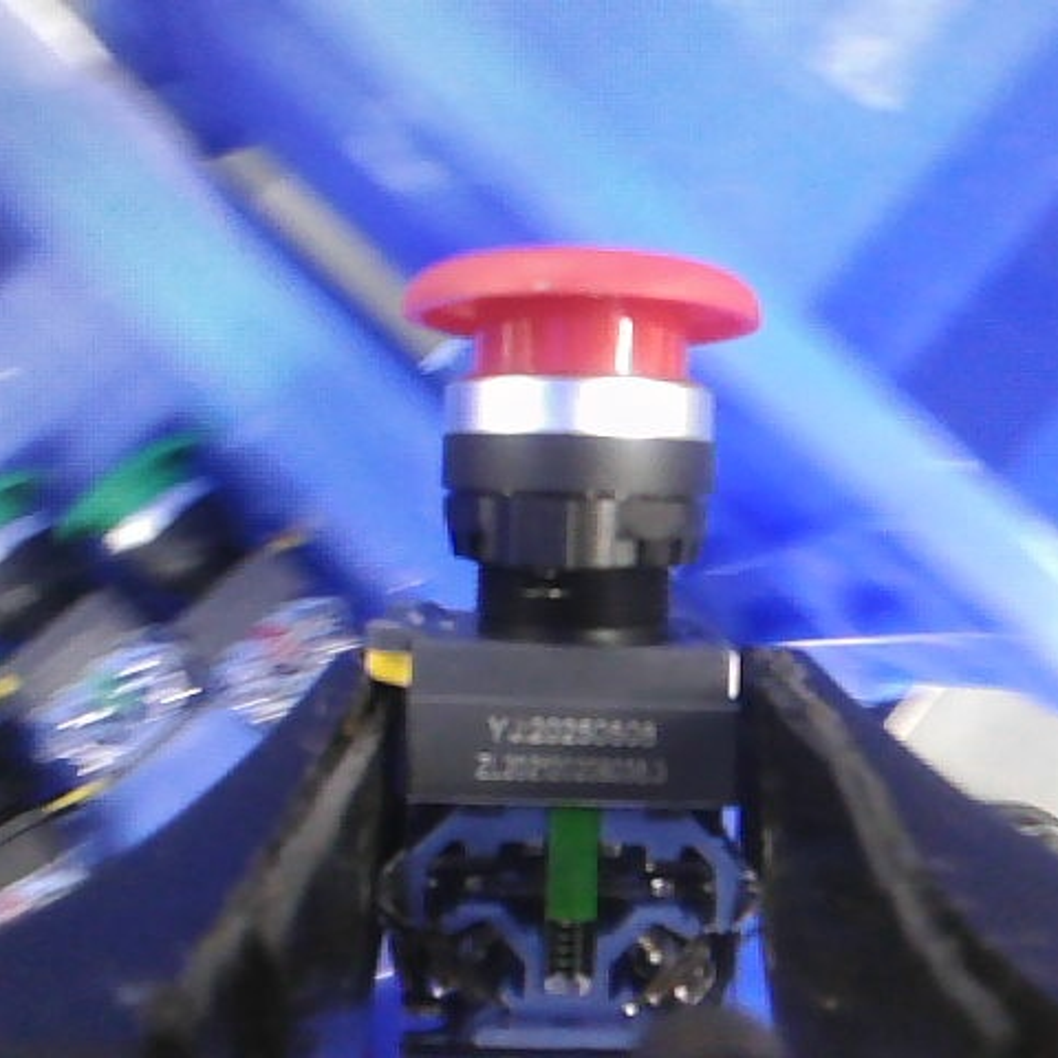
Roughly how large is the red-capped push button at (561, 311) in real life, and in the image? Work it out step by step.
True size ≈ 3.4 cm
Endpoints: (406, 308), (759, 316)
Size in the image = √((759 − 406)² + (316 − 308)²) = 353 px
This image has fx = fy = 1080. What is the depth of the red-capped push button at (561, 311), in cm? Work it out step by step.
Depth = focal length × true size ÷ size in the image = 1080 × 3.4 ÷ 353 = 10.4 cm
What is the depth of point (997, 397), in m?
0.349
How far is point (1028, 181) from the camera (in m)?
0.367
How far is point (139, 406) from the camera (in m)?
0.303
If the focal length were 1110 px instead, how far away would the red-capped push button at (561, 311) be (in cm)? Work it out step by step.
Depth = focal length × true size ÷ size in the image = 1110 × 3.4 ÷ 353 = 10.7 cm
